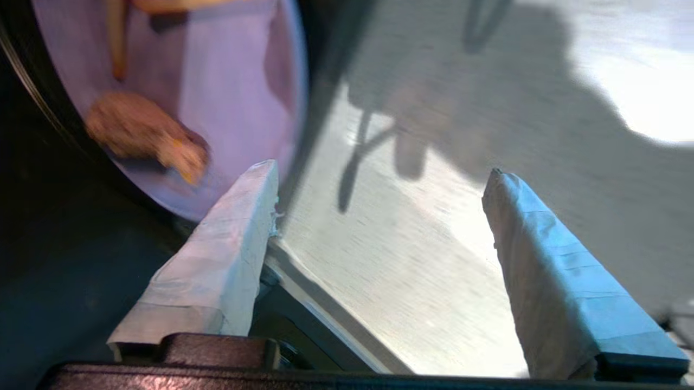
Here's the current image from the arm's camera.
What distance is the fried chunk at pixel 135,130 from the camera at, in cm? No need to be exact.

22 cm

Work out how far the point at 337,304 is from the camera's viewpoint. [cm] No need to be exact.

33 cm

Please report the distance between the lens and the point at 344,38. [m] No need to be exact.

0.23 m

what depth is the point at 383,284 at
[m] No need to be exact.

0.29 m

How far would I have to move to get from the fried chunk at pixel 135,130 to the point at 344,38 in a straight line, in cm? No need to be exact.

15 cm

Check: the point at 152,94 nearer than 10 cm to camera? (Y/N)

N

